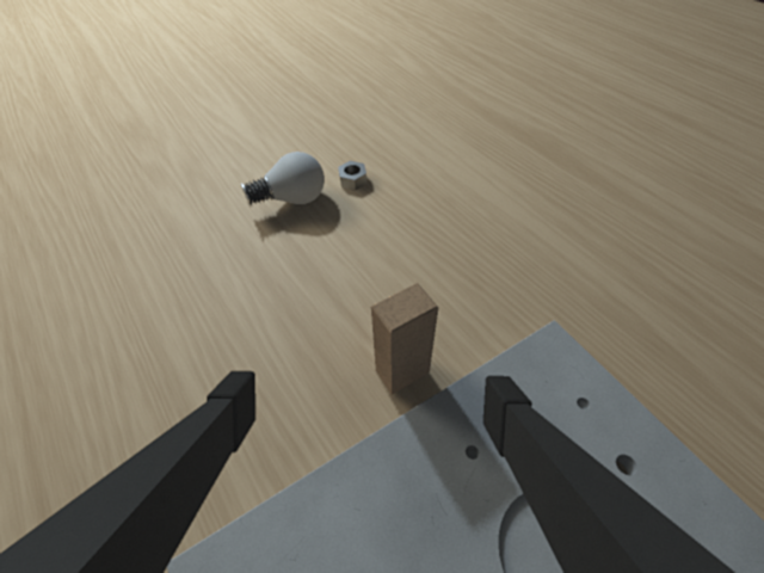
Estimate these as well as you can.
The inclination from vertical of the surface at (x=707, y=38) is 90 degrees.
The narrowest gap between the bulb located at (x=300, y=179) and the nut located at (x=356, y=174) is 0.5 in.
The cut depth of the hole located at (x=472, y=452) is 0.2 in.
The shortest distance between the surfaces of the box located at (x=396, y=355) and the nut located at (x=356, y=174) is 5.4 in.
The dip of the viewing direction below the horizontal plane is 53 degrees.
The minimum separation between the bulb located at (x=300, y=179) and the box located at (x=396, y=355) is 5.0 in.
